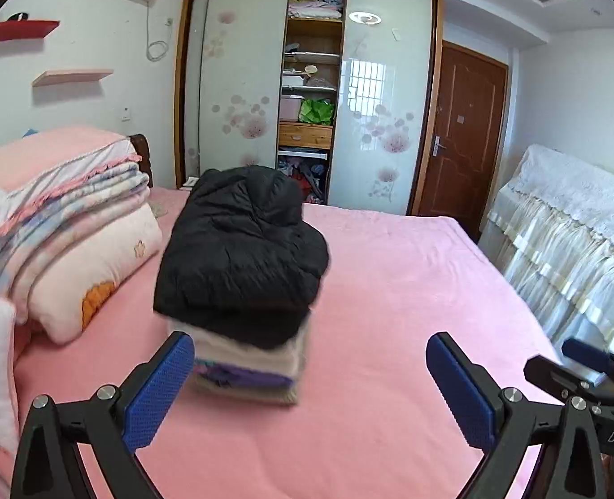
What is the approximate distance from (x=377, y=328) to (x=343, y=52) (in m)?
1.932

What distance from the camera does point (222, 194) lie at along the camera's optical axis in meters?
0.459

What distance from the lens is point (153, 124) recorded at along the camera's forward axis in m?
1.759

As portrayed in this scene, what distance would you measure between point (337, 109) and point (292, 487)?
215.0 centimetres

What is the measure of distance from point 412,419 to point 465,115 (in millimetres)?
2799

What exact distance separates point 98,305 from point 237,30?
7.080ft

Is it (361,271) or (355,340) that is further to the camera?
(361,271)

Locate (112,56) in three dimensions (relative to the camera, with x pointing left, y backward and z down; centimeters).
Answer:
(124.7, -110.2, -124.7)

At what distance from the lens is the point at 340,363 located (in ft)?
2.043

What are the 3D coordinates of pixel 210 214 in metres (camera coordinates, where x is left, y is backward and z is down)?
(0.163, -0.442, -0.059)

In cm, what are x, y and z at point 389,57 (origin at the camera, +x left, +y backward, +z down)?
(-61.0, -162.6, -143.4)

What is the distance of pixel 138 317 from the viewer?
2.236ft

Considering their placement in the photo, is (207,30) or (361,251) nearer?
(361,251)

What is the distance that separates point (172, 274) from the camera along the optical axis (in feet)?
1.216

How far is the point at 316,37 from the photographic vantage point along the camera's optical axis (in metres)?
1.880

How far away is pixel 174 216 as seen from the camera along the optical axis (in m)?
1.301

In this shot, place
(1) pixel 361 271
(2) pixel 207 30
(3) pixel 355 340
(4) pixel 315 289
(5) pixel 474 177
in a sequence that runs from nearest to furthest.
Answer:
1. (4) pixel 315 289
2. (3) pixel 355 340
3. (1) pixel 361 271
4. (2) pixel 207 30
5. (5) pixel 474 177

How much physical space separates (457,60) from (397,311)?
2.655 metres

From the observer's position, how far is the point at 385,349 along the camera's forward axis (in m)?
0.665

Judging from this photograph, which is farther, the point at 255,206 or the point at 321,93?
the point at 321,93

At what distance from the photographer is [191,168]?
2297 mm

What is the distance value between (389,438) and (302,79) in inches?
93.44

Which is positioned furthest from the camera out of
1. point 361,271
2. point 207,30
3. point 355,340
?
point 207,30
